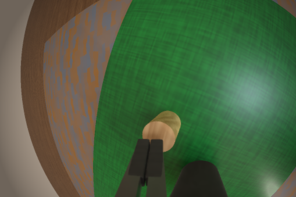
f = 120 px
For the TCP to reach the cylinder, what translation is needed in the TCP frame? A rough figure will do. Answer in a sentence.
Expressed in the hand's own frame, the displacement to the cylinder is 11 millimetres to the right, 8 millimetres up and 11 millimetres forward.
